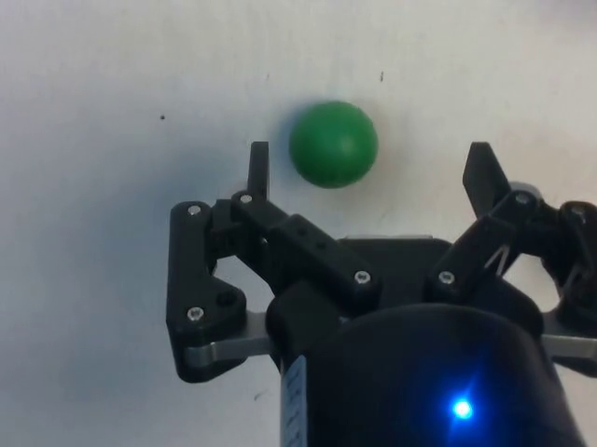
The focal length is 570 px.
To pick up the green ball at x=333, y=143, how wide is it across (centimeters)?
Approximately 4.4 centimeters.
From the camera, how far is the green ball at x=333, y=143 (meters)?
Close to 0.265 meters.
